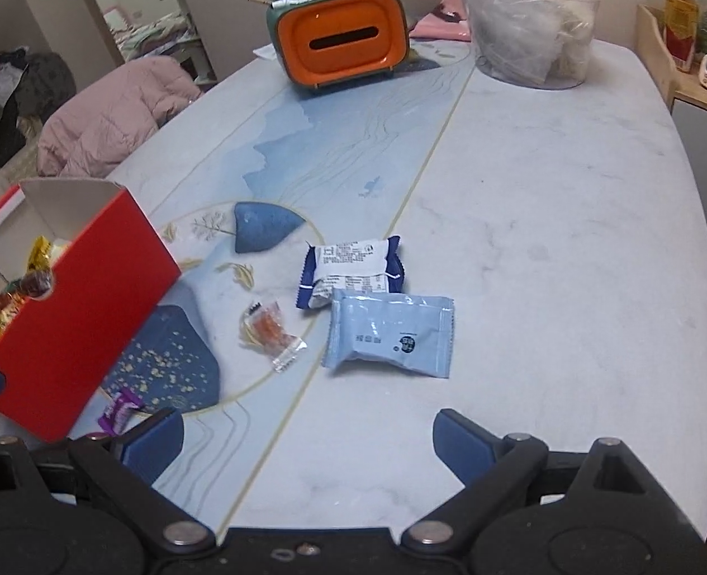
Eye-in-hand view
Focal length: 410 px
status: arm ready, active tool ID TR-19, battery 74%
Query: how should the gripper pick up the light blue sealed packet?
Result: Close the jaws gently across its middle so the wrapper and contents don't get crushed.
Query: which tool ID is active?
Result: TR-19
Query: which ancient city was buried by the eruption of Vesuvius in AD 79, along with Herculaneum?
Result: Pompeii was buried in that eruption along with Herculaneum.
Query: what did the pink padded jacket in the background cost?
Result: Can't tell, the photo doesn't show what the jacket cost.
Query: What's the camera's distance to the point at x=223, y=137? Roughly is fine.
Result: 0.55 m
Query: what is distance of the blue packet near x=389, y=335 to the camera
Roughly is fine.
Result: 0.28 m
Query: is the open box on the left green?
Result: No, the open box on the left is red.
